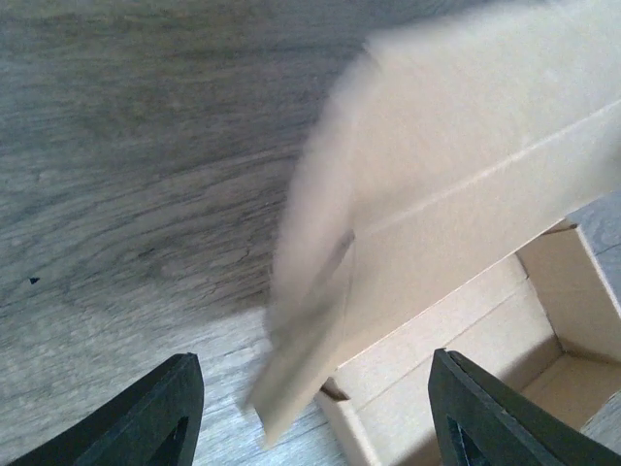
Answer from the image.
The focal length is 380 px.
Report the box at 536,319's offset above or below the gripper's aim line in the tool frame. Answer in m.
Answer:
down: 0.098 m
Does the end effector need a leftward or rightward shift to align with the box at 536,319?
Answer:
right
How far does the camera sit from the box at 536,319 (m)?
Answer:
~0.273 m
